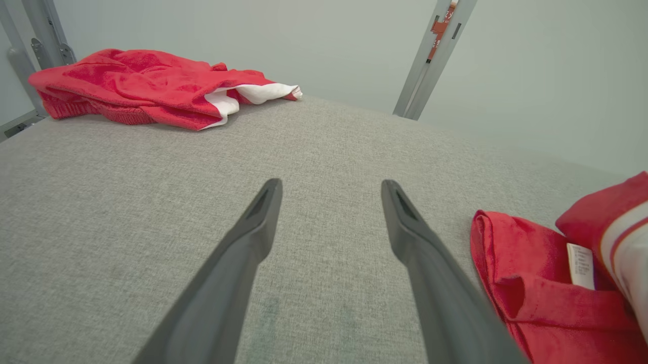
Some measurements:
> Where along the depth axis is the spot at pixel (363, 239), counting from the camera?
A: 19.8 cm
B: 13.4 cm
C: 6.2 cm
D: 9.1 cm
A
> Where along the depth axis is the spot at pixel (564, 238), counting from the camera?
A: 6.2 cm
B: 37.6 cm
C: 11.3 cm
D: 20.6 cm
D
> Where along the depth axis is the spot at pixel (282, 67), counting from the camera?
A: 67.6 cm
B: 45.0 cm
A
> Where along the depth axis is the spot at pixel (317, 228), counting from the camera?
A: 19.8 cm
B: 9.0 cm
A
